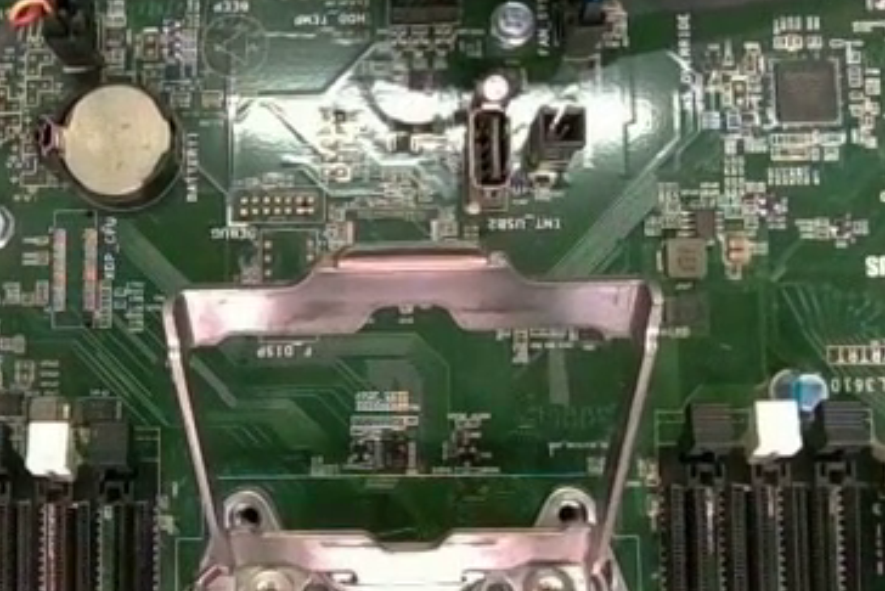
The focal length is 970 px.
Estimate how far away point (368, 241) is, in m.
0.172
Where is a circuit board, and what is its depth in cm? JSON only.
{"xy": [871, 195], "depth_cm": 16.9}
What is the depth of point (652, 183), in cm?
17.1
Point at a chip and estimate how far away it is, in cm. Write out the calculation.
Location: (805, 86)
Edges: (774, 92), (837, 92)
Apparent size = 837 − 774 = 63 px
Physical size ≈ 1.1 cm
Distance from the camera = focal length × physical size ÷ apparent size = 970 × 1.1 ÷ 63 = 16.9 cm
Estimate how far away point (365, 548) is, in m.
0.159
